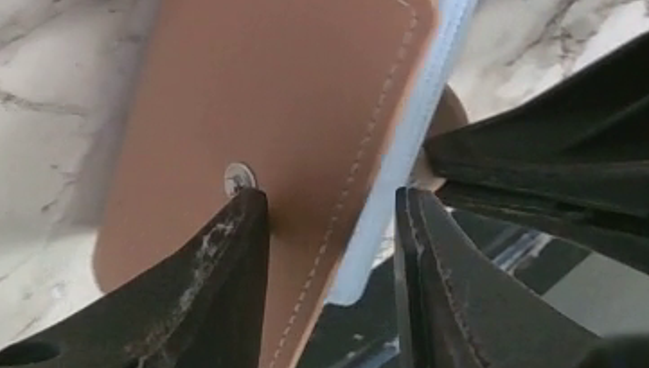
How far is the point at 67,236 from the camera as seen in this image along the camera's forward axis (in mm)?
208

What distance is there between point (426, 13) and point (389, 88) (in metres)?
0.014

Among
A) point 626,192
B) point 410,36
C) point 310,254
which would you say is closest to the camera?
point 410,36

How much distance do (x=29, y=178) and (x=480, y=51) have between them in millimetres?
158

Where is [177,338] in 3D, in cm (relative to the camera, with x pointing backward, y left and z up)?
(-8.1, 1.5, -1.5)

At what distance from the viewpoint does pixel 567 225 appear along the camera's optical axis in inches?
7.48

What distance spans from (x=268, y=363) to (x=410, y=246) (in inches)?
2.15

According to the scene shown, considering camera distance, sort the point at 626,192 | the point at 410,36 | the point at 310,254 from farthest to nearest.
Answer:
1. the point at 626,192
2. the point at 310,254
3. the point at 410,36

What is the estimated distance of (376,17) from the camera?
0.429ft

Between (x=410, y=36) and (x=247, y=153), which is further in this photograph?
(x=247, y=153)

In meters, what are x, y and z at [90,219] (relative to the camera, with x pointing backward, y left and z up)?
(-0.210, 0.061, -0.009)

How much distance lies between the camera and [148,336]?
8.1cm

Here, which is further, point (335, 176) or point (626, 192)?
point (626, 192)

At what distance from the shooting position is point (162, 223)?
0.604 ft

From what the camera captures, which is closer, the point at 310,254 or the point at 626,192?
the point at 310,254

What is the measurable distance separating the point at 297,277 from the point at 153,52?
65mm

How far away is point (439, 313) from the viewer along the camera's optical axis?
0.088 meters

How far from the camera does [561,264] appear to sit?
426mm

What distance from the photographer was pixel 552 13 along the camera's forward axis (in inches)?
11.36

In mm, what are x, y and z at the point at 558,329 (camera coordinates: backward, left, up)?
(-81, -24, -15)

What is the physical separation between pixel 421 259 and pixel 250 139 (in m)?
0.061

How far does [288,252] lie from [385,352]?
0.216 m

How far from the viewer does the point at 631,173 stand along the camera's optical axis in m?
0.171
